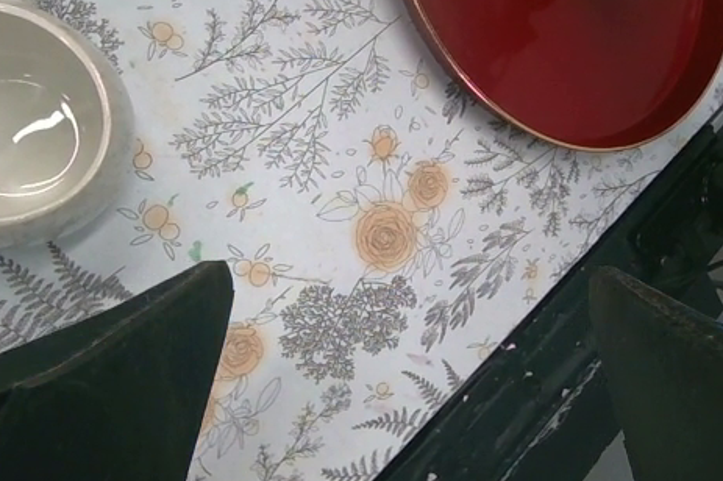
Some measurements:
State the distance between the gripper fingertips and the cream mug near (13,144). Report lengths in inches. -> 8.9 inches
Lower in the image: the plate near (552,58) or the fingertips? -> the fingertips
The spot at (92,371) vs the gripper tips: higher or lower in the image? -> lower
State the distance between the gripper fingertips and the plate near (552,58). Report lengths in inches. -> 12.2 inches
